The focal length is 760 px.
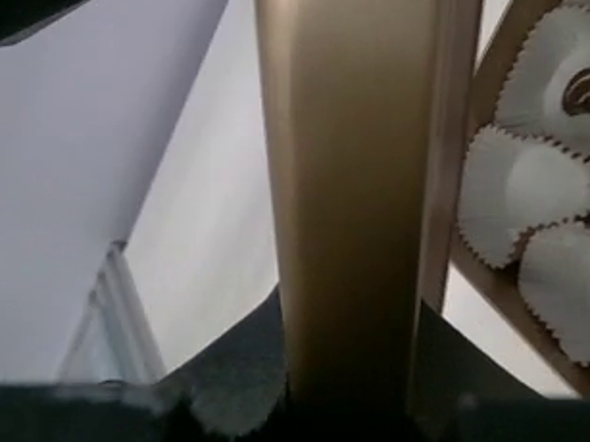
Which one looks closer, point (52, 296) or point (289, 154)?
point (289, 154)

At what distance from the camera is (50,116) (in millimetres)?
723

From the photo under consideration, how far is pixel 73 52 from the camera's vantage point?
0.692 m

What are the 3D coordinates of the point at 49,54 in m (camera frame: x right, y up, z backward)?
(-0.219, 0.149, -0.684)

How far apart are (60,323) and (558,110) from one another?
0.692 metres

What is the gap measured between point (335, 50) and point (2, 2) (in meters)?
0.274

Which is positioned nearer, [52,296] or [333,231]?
[333,231]

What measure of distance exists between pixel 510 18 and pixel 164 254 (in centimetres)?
48.2

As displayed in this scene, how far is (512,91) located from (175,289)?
17.32 inches

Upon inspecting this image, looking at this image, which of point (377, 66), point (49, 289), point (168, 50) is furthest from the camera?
point (49, 289)

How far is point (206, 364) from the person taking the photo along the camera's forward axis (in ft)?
0.290

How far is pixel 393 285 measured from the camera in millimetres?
64

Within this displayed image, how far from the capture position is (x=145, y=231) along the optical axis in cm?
78.8

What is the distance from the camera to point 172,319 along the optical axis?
712mm

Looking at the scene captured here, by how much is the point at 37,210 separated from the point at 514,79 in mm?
570

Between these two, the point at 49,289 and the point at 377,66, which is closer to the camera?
the point at 377,66

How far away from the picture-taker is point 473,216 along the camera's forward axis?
14.25 inches

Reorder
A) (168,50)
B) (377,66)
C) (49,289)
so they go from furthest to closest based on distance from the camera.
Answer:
(49,289) → (168,50) → (377,66)

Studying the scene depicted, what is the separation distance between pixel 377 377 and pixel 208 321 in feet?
1.944

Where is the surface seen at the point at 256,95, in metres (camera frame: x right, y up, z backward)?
(-0.031, 0.104, -0.623)

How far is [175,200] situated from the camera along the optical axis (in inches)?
28.86

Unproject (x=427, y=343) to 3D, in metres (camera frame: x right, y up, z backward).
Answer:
(0.016, -0.015, -0.093)

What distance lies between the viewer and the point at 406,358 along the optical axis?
0.069 meters
